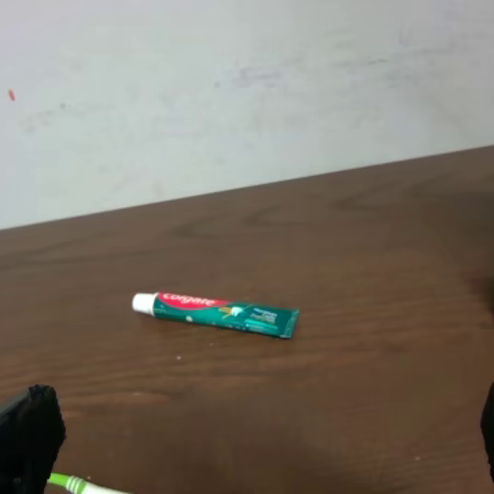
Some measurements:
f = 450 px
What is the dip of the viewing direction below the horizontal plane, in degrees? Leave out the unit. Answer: 31
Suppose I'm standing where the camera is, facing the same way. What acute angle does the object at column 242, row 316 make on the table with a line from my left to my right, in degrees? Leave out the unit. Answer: 15
